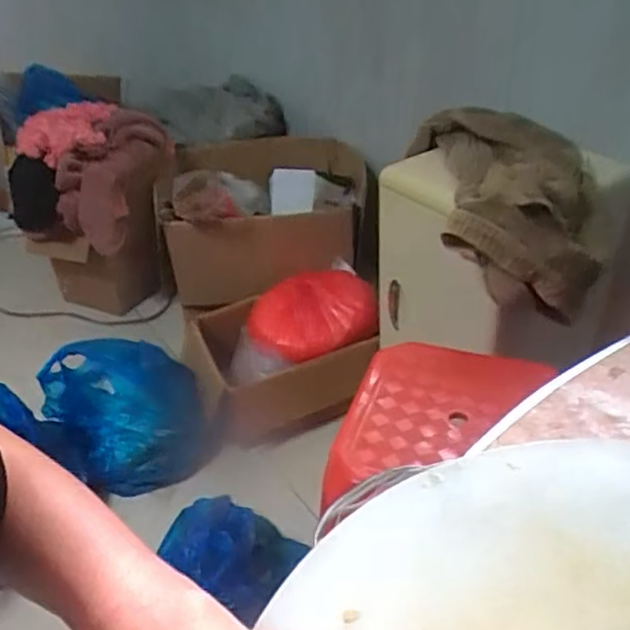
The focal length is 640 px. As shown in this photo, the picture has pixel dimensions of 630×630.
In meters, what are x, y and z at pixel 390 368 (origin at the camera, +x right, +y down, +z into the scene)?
(0.110, 0.078, 0.931)

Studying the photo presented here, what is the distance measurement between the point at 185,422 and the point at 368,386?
50.2 centimetres

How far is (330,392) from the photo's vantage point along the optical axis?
1.370m

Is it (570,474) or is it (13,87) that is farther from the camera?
(13,87)

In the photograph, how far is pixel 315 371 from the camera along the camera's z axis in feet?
4.410

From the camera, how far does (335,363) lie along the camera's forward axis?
1322mm

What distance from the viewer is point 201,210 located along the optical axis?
4.778 ft

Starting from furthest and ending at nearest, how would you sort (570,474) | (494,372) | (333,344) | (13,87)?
(13,87) → (333,344) → (494,372) → (570,474)

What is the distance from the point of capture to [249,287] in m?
1.614

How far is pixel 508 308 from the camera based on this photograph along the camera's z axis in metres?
0.973

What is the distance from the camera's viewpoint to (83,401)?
1265 mm

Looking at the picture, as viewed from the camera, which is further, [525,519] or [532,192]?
[532,192]

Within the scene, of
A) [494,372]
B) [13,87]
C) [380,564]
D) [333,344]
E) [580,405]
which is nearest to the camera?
[380,564]

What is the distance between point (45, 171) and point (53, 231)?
0.474 feet

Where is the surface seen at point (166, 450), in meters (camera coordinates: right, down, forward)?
(-0.298, 0.272, 1.288)

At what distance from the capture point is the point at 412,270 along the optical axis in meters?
1.304

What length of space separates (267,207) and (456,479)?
4.988ft

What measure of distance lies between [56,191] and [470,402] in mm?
1153

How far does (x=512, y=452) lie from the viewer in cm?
41.1

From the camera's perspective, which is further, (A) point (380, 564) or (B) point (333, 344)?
(B) point (333, 344)

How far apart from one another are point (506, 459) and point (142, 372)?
103.2 cm

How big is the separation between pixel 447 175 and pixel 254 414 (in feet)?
2.218

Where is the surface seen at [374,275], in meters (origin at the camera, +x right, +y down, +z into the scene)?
(0.133, -0.089, 1.433)
